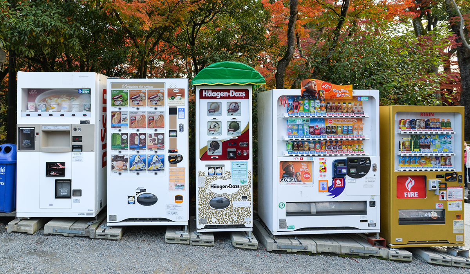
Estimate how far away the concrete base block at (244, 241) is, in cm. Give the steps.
Opposite edges: (231, 241), (257, 241)
Physical size ≈ 34.9 cm
Size in the image = 257 - 231 = 26 px
Focal length ≈ 270 px
Depth = focal length × physical size / size in the image = 270 × 34.9 / 26 = 362.4 cm
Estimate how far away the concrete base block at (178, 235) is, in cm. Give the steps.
Opposite edges: (165, 235), (189, 235)
Physical size ≈ 33.5 cm
Size in the image = 189 - 165 = 24 px
Depth = focal length × physical size / size in the image = 270 × 33.5 / 24 = 376.9 cm
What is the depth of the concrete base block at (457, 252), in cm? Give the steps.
Opposite edges: (446, 249), (468, 252)
Physical size ≈ 30.3 cm
Size in the image = √((468 - 446)² + (252 - 249)²) = 22 px
Depth = focal length × physical size / size in the image = 270 × 30.3 / 22 = 371.9 cm
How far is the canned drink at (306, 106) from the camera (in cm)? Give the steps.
Opposite edges: (306, 98), (306, 112)
Physical size ≈ 19.8 cm
Size in the image = 112 - 98 = 14 px
Depth = focal length × physical size / size in the image = 270 × 19.8 / 14 = 381.9 cm
